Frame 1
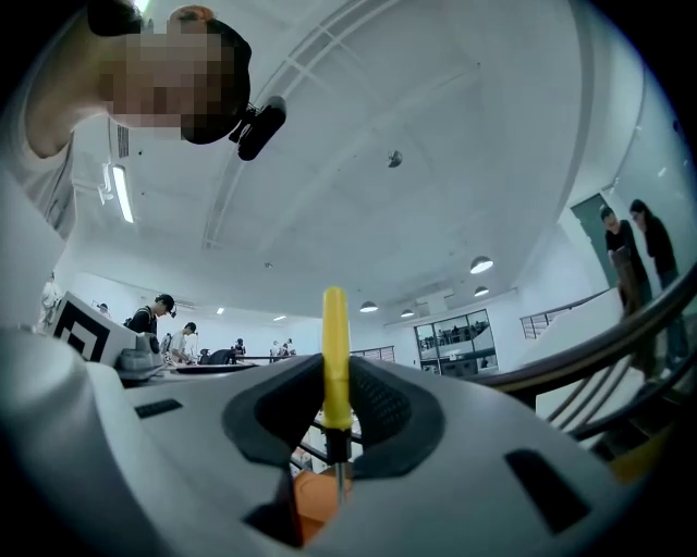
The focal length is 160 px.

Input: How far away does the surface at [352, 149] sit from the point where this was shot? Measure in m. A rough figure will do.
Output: 1.9 m
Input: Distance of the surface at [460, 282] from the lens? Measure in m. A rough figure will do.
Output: 5.4 m
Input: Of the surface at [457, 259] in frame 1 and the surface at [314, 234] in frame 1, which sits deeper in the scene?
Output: the surface at [457, 259] in frame 1
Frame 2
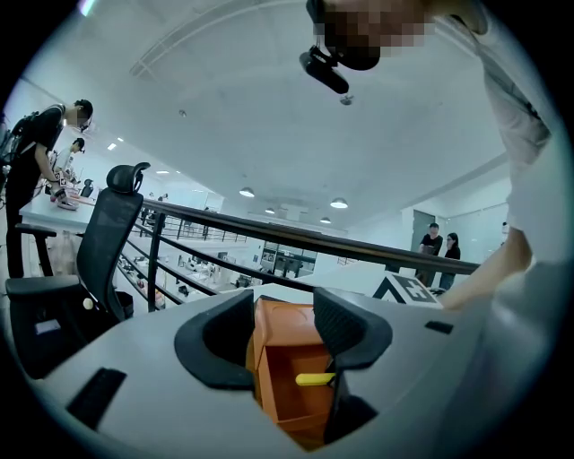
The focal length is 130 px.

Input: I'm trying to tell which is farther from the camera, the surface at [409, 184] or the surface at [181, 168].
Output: the surface at [181, 168]
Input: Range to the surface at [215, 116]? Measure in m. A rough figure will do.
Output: 2.5 m
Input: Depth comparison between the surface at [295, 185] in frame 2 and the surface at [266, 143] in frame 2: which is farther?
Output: the surface at [295, 185] in frame 2
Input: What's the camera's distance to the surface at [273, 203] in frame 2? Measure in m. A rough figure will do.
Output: 7.3 m
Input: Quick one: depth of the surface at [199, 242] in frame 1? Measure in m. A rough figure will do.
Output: 3.1 m
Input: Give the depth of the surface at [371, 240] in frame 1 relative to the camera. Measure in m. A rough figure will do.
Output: 3.7 m
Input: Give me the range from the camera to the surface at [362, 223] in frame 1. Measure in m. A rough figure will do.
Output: 3.2 m
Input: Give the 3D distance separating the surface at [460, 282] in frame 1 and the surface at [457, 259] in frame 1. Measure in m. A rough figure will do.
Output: 1.7 m
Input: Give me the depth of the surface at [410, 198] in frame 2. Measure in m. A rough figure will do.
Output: 2.3 m
